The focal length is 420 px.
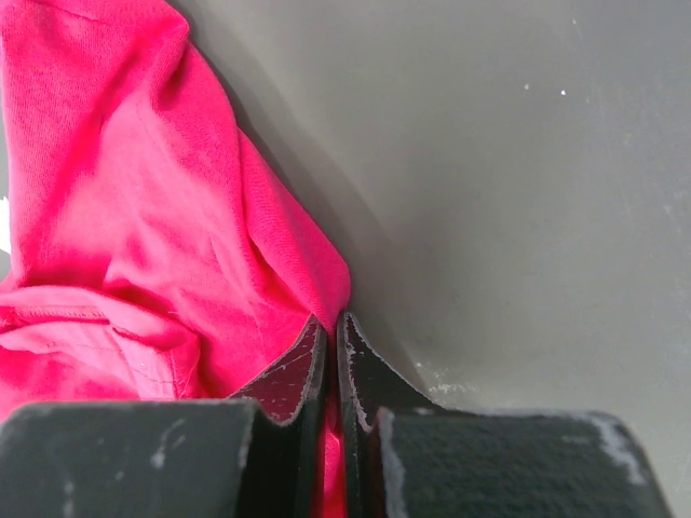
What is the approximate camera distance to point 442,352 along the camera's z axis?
135mm

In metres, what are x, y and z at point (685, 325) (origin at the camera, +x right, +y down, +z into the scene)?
(0.085, 0.016, 0.104)

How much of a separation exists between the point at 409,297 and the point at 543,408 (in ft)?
0.169

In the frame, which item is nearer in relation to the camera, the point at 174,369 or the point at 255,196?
the point at 255,196

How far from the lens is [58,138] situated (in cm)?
15.9

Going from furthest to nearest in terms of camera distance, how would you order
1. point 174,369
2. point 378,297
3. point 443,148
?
point 174,369 > point 378,297 > point 443,148

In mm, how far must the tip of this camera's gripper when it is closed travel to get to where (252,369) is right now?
43

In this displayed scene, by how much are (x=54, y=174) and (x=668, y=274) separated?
8.25 inches

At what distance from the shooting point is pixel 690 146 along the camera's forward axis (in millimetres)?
95

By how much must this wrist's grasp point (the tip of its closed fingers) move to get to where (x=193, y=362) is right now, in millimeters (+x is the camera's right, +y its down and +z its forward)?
(-58, 21, 23)

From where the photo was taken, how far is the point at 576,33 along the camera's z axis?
99mm

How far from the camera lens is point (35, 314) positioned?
205 millimetres

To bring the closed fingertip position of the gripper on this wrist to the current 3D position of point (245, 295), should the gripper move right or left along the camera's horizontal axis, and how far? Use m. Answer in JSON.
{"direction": "left", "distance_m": 0.032}

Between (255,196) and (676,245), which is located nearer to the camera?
(676,245)

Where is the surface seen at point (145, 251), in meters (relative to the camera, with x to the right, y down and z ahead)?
(-0.081, -0.004, 0.171)

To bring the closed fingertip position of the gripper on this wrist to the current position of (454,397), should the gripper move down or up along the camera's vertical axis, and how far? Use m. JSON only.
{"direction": "down", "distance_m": 0.024}

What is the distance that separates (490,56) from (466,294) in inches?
2.57

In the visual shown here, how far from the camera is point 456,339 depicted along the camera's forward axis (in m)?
0.132

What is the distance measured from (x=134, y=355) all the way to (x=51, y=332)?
5.9cm

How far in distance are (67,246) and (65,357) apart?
0.219 feet

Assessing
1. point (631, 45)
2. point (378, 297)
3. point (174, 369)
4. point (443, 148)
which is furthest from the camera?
point (174, 369)

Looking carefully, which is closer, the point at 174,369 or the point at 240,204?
the point at 240,204

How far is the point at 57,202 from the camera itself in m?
0.177

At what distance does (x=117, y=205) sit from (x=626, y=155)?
0.177m

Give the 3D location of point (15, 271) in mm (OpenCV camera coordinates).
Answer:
(-156, 4, 197)

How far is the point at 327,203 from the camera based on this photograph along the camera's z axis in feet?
0.459

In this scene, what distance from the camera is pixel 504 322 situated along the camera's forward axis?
124 millimetres
